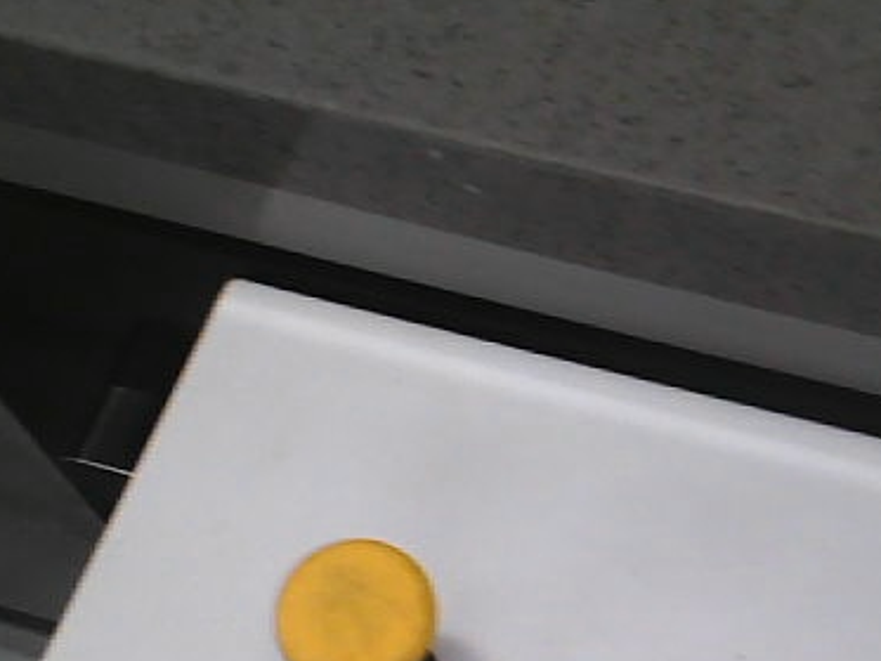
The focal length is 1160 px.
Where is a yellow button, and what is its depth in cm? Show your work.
Position in the image: (357, 603)
Edge pixels: (277, 617), (435, 617)
Size in the image = 435 - 277 = 158 px
Actual size ≈ 3.7 cm
Depth = focal length * actual size / size in the image = 1160 * 3.7 / 158 = 27.2 cm
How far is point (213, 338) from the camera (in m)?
0.391
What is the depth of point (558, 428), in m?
0.378
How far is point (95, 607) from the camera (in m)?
0.348
